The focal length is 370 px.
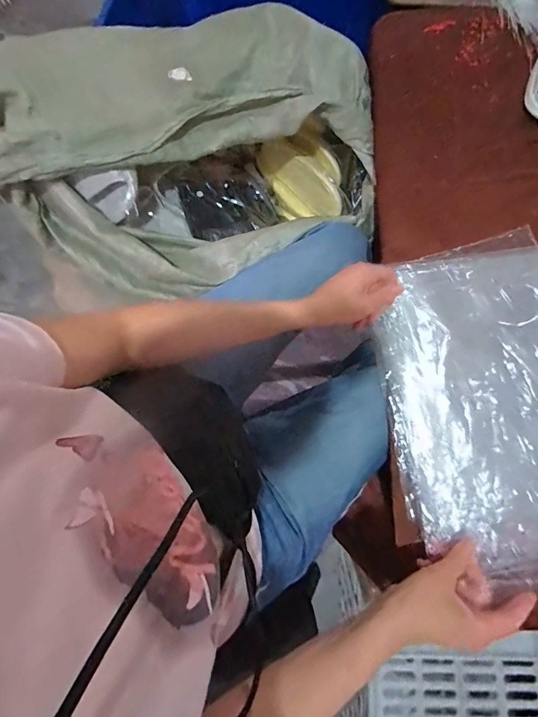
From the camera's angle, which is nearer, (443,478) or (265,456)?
(443,478)

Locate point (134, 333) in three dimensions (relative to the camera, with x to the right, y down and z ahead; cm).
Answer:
(-14.3, -3.4, 42.2)

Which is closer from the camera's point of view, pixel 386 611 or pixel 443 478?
pixel 386 611

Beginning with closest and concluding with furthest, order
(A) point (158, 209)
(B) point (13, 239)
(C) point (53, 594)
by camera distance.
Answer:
(C) point (53, 594), (A) point (158, 209), (B) point (13, 239)

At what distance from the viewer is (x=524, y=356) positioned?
49.9 centimetres

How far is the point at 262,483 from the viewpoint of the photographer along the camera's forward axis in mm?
549

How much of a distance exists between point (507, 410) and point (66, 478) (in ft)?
1.663

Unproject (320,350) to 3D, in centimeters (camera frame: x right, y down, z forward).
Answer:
(16.8, -4.0, 116.9)

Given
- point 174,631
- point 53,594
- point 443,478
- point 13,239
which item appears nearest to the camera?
point 53,594

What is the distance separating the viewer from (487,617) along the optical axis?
436 mm

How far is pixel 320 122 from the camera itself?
0.718 m

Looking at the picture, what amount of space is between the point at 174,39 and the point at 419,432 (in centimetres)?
80.0

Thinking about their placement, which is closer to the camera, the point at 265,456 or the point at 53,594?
the point at 53,594

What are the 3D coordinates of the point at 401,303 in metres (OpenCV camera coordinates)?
(0.198, -0.085, 0.525)

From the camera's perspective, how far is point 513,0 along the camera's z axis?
57.6 centimetres

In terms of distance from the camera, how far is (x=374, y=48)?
24.12 inches

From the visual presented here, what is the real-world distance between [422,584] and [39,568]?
38.4 centimetres

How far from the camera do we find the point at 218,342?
467 millimetres

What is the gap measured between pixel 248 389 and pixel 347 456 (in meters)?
0.174

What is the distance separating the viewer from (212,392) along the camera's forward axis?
1.881ft

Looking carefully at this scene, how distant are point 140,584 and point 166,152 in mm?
622

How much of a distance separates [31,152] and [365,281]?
542 mm

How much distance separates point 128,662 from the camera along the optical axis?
0.246 m
